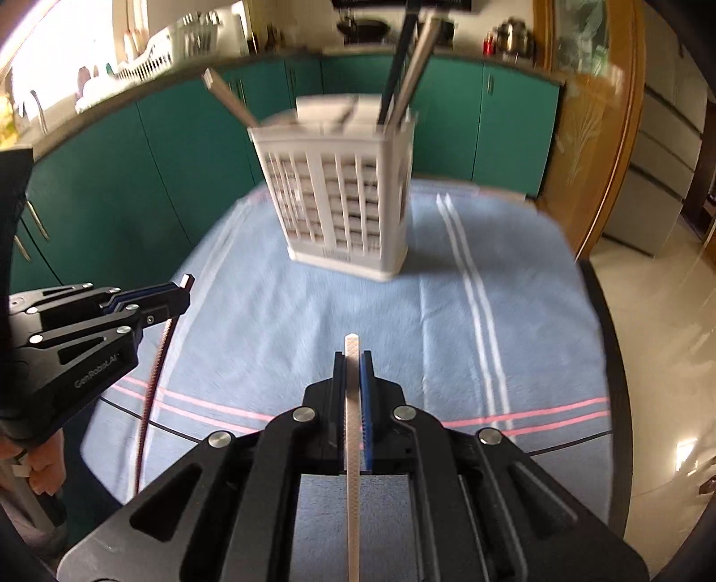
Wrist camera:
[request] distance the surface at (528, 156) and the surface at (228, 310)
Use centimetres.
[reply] 159.8 centimeters
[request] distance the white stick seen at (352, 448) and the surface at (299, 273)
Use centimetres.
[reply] 23.3 centimeters
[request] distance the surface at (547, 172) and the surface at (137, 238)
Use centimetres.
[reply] 184.8 centimeters
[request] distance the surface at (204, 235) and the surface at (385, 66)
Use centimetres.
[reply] 118.9 centimeters
